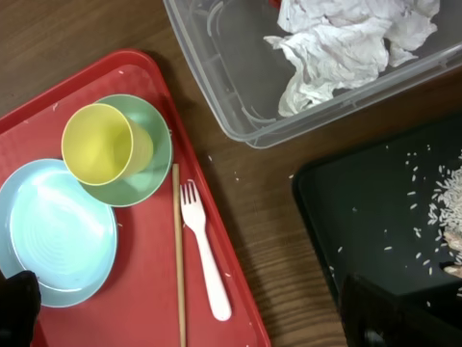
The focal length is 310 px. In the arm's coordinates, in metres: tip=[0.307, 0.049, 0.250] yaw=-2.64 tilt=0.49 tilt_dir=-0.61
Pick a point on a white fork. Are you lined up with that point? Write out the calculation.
White fork: at (194, 217)
Spot straight below the gripper: (243, 206)
Error right in the picture ≈ -0.053 m
Error up in the picture ≈ -0.014 m
Picture right, in the arm's axes = (cos(yaw), sin(yaw)) = (cos(-2.64), sin(-2.64)) = (-0.877, -0.481)
Picture up, in the arm's axes = (-sin(yaw), cos(yaw)) = (0.481, -0.877)
Move = error right * picture right + error up * picture up = -0.053 * (-0.877, -0.481) + (-0.014) * (0.481, -0.877) = (0.040, 0.038) m
Goal = tip + move = (0.307, 0.049) + (0.040, 0.038) = (0.347, 0.087) m
Distance to move = sqrt(0.040^2 + 0.038^2) = 0.055 m
Lined up (within 0.02 m)? 0.055 >= 0.02, so no
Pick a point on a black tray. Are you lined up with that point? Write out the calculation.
Black tray: at (350, 187)
Spot straight below the gripper: (243, 206)
Error right in the picture ≈ 0.109 m
Error up in the picture ≈ 0.022 m
Picture right, in the arm's axes = (cos(yaw), sin(yaw)) = (cos(-2.64), sin(-2.64)) = (-0.877, -0.481)
Picture up, in the arm's axes = (-sin(yaw), cos(yaw)) = (0.481, -0.877)
Move = error right * picture right + error up * picture up = 0.109 * (-0.877, -0.481) + 0.022 * (0.481, -0.877) = (-0.085, -0.072) m
Goal = tip + move = (0.307, 0.049) + (-0.085, -0.072) = (0.222, -0.023) m
Distance to move = sqrt((-0.085)^2 + (-0.072)^2) = 0.111 m
Lined up (within 0.02 m)? 0.111 >= 0.02, so no
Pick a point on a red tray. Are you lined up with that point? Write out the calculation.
Red tray: at (126, 317)
Spot straight below the gripper: (243, 206)
Error right in the picture ≈ -0.142 m
Error up in the picture ≈ -0.142 m
Picture right, in the arm's axes = (cos(yaw), sin(yaw)) = (cos(-2.64), sin(-2.64)) = (-0.877, -0.481)
Picture up, in the arm's axes = (-sin(yaw), cos(yaw)) = (0.481, -0.877)
Move = error right * picture right + error up * picture up = -0.142 * (-0.877, -0.481) + (-0.142) * (0.481, -0.877) = (0.056, 0.193) m
Goal = tip + move = (0.307, 0.049) + (0.056, 0.193) = (0.363, 0.242) m
Distance to move = sqrt(0.056^2 + 0.193^2) = 0.201 m
Lined up (within 0.02 m)? 0.201 >= 0.02, so no
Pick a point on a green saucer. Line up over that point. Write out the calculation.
Green saucer: at (128, 191)
Spot straight below the gripper: (243, 206)
Error right in the picture ≈ -0.120 m
Error up in the picture ≈ 0.016 m
Picture right, in the arm's axes = (cos(yaw), sin(yaw)) = (cos(-2.64), sin(-2.64)) = (-0.877, -0.481)
Picture up, in the arm's axes = (-sin(yaw), cos(yaw)) = (0.481, -0.877)
Move = error right * picture right + error up * picture up = -0.120 * (-0.877, -0.481) + 0.016 * (0.481, -0.877) = (0.113, 0.044) m
Goal = tip + move = (0.307, 0.049) + (0.113, 0.044) = (0.420, 0.093) m
Distance to move = sqrt(0.113^2 + 0.044^2) = 0.121 m
Lined up before moving (within 0.02 m)? 0.121 >= 0.02, so no
